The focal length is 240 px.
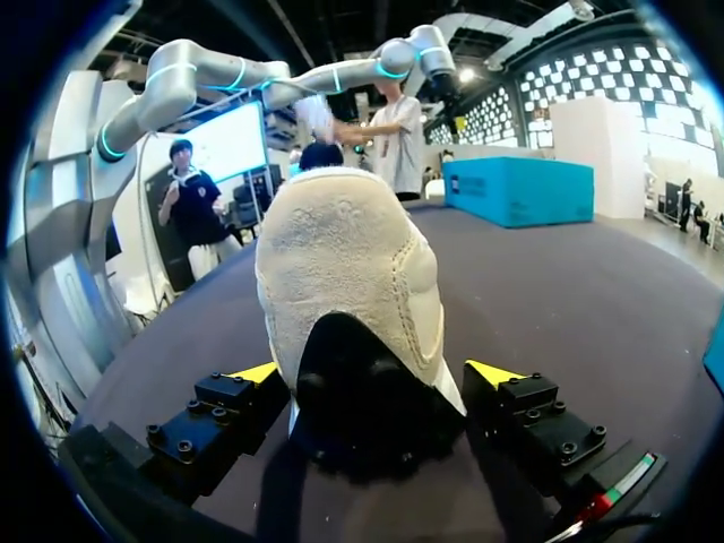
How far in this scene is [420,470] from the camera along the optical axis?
8.2 cm

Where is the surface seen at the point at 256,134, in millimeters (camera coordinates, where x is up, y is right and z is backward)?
(1228, -1038, -1568)

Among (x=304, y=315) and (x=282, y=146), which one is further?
(x=282, y=146)

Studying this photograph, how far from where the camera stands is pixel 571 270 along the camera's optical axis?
0.720ft

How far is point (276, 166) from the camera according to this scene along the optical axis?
176.99 inches

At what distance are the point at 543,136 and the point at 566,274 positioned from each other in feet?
20.854

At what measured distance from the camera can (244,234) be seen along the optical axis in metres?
3.527

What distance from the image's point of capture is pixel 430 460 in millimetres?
86

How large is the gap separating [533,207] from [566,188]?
0.114m

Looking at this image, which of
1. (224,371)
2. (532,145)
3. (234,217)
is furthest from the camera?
(532,145)

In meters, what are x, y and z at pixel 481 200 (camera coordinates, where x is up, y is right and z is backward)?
(0.173, 0.233, -0.480)

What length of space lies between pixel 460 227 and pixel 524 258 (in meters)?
0.185

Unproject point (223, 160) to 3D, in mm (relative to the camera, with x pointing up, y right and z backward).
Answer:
(1062, -1390, -1621)

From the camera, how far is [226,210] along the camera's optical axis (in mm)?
3316

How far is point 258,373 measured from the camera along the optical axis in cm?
9.2

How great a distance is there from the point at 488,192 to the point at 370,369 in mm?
485

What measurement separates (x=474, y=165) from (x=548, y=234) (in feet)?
0.756

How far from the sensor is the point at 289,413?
119mm

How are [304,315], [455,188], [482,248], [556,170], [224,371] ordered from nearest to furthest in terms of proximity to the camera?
1. [304,315]
2. [224,371]
3. [482,248]
4. [556,170]
5. [455,188]

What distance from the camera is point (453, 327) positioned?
0.584 feet

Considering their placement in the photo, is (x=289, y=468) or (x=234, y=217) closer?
(x=289, y=468)

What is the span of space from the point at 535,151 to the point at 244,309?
6740 millimetres

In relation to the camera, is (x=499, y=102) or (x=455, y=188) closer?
(x=455, y=188)
